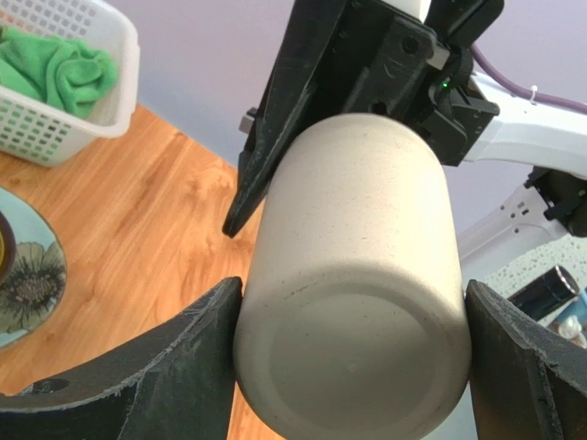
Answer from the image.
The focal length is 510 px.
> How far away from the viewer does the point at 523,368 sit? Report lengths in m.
0.087 metres
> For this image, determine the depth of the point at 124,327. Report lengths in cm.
52.9 centimetres
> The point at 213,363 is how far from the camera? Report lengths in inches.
4.4 inches
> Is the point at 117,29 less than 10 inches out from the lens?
nope
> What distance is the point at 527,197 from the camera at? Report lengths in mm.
542 millimetres
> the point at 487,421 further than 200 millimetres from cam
nope
